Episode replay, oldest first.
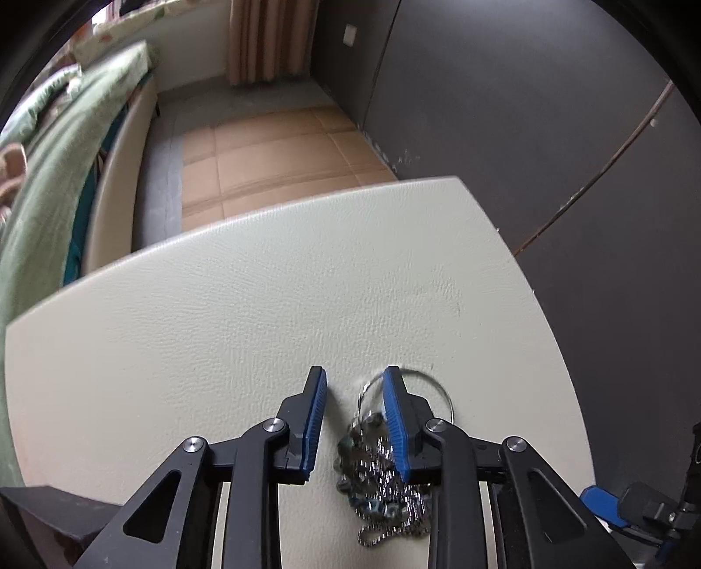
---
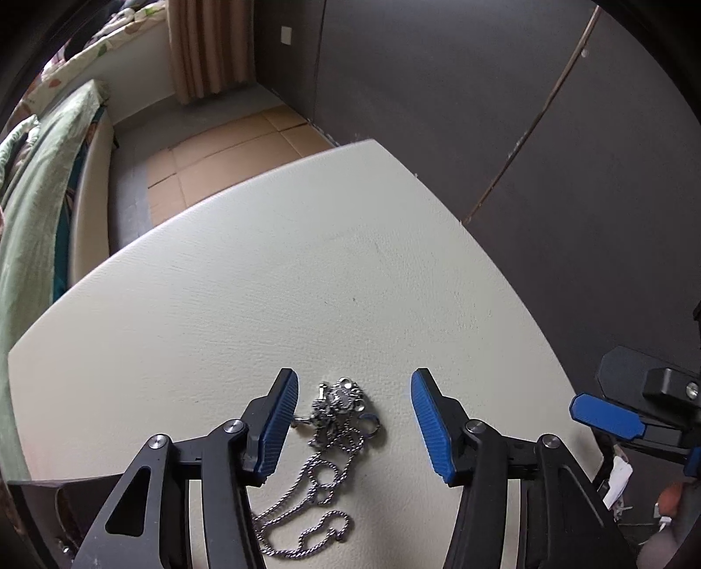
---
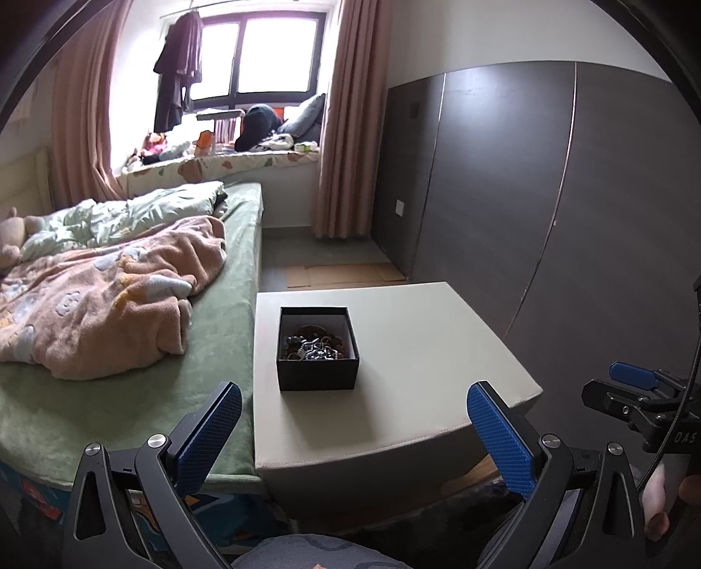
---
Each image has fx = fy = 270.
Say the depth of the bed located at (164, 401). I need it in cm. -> 28.8 cm
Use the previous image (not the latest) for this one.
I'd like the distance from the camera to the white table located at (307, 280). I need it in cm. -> 15.6 cm
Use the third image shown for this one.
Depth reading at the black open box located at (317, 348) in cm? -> 37.5 cm
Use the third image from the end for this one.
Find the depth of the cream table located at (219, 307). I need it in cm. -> 13.1 cm
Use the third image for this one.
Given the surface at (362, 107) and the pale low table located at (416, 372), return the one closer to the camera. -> the pale low table located at (416, 372)
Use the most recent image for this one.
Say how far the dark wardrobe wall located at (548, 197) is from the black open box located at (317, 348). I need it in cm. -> 77.0 cm
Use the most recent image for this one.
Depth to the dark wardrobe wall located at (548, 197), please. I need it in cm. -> 60.1 cm
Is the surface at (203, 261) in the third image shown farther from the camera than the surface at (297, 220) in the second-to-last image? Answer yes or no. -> yes
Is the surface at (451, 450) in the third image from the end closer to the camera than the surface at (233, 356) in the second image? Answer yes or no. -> yes
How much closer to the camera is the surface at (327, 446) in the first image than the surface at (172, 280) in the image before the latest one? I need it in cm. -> 2.8 cm
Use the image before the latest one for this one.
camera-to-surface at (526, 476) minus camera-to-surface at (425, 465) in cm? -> -6.7 cm
